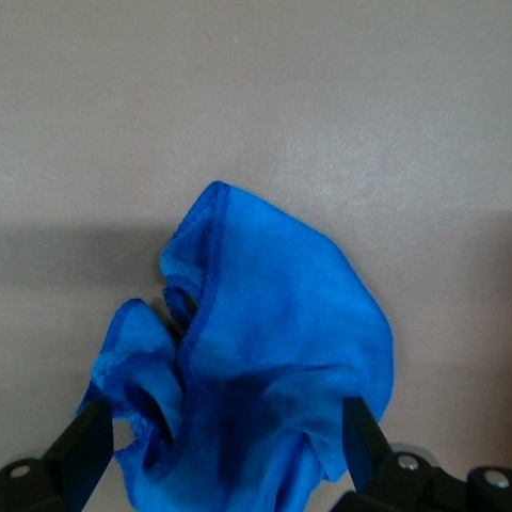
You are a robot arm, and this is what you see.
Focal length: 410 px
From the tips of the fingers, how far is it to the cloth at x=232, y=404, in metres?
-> 0.012 m
